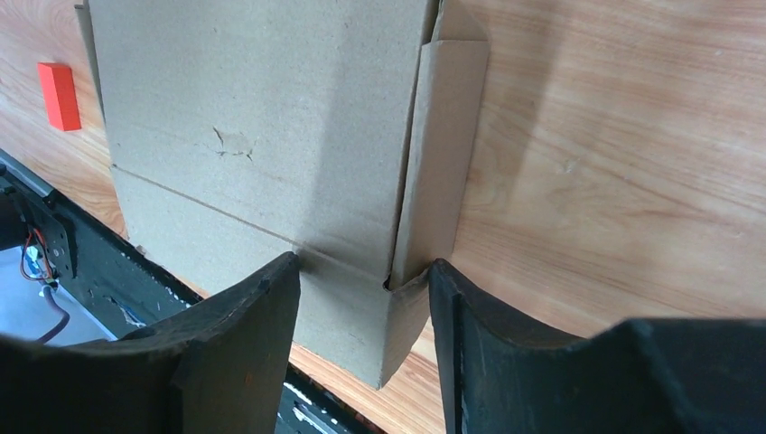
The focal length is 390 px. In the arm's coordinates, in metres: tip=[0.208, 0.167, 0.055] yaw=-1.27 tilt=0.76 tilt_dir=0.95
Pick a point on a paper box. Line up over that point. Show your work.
Paper box: pixel (291, 108)
Spot straight below the gripper: (363, 261)
Error right in the image: about -0.019 m
Error up in the image: about 0.058 m
Image right, in the arm's axes = (cos(yaw), sin(yaw)) = (cos(-1.27), sin(-1.27)) = (0.296, -0.955)
Image up, in the arm's axes = (-sin(yaw), cos(yaw)) = (0.955, 0.296)
Move = error right * image right + error up * image up = -0.019 * (0.296, -0.955) + 0.058 * (0.955, 0.296) = (0.050, 0.035) m
New position = tip + move = (0.208, 0.167) + (0.050, 0.035) = (0.258, 0.202) m
Length of the move = sqrt(0.050^2 + 0.035^2) = 0.061 m
Lined up before moving (within 0.02 m)? 0.061 >= 0.02, so no
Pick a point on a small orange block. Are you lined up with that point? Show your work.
Small orange block: pixel (57, 80)
Spot straight below the gripper: (363, 261)
Error right in the image: about -0.307 m
Error up in the image: about 0.076 m
Image right, in the arm's axes = (cos(yaw), sin(yaw)) = (cos(-1.27), sin(-1.27)) = (0.296, -0.955)
Image up, in the arm's axes = (-sin(yaw), cos(yaw)) = (0.955, 0.296)
Move = error right * image right + error up * image up = -0.307 * (0.296, -0.955) + 0.076 * (0.955, 0.296) = (-0.018, 0.316) m
New position = tip + move = (0.208, 0.167) + (-0.018, 0.316) = (0.190, 0.483) m
Length of the move = sqrt((-0.018)^2 + 0.316^2) = 0.317 m
Lined up (within 0.02 m)? 0.317 >= 0.02, so no
